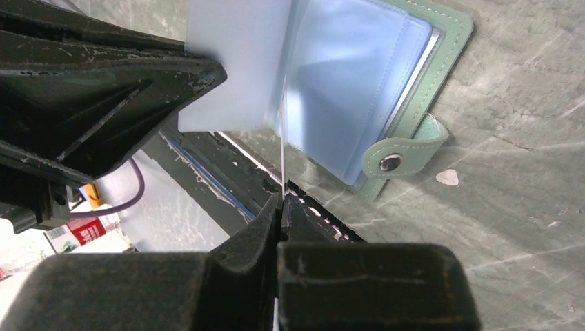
Question: Distance of the point at (416, 187) from camera < 300 mm?
Answer: Yes

Question: Is the point at (548, 111) farther from the camera than the point at (302, 104), or is it the other way around?
Answer: The point at (302, 104), I'd say.

Question: Tell me how far into the scene the point at (55, 245) sits, measured from the camera.
Answer: I'd say 586 mm.

Question: the depth at the point at (254, 172)?
Answer: I'd say 251 mm.

Question: Can you tell if the point at (125, 18) is closer to the camera than the point at (52, 124)?
Answer: No

